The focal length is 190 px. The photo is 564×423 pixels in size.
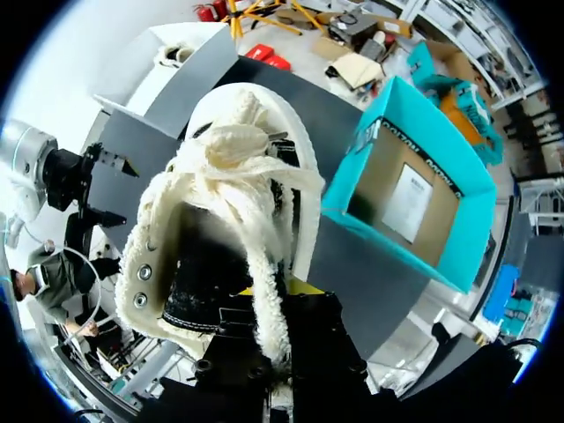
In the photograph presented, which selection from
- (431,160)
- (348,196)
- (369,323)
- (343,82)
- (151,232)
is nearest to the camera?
(151,232)

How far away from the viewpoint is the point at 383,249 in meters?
0.38

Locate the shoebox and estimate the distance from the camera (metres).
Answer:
[351,192], 0.225 metres

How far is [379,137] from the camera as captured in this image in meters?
0.38

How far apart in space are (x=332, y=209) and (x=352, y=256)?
0.570 feet

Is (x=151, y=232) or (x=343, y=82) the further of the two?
(x=343, y=82)

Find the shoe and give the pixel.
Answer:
[219, 221]

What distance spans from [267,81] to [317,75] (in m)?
1.06

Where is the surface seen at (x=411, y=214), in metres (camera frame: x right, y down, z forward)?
(0.315, 0.012, 0.381)

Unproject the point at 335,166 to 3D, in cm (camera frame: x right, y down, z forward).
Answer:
(11.2, -9.4, 38.5)

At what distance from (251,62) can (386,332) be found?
2.793 ft

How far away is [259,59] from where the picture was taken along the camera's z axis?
3.482 feet

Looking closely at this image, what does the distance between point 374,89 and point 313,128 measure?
1109 millimetres

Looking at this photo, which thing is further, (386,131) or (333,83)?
(333,83)

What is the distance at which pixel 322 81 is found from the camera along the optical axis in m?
1.13

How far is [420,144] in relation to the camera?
1.117 feet

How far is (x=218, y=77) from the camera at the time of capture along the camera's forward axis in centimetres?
37.6

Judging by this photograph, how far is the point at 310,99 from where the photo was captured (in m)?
0.39

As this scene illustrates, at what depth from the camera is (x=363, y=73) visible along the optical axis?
0.92 metres
